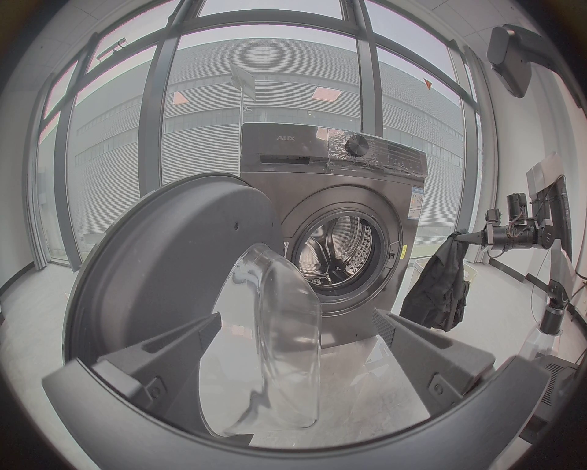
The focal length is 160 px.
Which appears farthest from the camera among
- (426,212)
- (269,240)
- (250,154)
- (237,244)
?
(426,212)

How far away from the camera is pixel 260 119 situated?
2.896ft

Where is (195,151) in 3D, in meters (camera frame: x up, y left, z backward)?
(0.555, 0.651, -0.884)

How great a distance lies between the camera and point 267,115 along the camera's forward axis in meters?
0.878

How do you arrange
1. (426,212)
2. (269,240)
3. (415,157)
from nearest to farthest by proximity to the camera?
(269,240) < (415,157) < (426,212)

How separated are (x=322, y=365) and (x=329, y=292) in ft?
1.122

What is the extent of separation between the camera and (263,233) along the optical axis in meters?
0.234

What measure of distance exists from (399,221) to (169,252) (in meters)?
0.581

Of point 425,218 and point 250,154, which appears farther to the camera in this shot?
point 425,218

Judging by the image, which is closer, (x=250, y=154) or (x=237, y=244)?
(x=237, y=244)

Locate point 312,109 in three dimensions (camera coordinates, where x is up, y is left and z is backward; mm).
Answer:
(854, -129, -899)

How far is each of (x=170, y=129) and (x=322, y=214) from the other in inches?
47.50

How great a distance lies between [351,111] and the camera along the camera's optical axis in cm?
93.0

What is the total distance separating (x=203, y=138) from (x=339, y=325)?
131.2 cm

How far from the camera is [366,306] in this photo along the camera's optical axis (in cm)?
56.7

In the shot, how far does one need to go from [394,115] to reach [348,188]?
118.6 cm

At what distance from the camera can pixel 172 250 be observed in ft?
0.241

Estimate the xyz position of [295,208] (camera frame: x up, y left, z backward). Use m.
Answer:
(0.071, -0.006, -0.416)

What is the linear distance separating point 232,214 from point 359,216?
0.396m

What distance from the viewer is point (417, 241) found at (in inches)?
54.13

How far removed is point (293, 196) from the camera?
397 mm

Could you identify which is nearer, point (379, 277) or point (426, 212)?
point (379, 277)

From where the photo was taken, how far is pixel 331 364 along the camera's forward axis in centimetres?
55.7
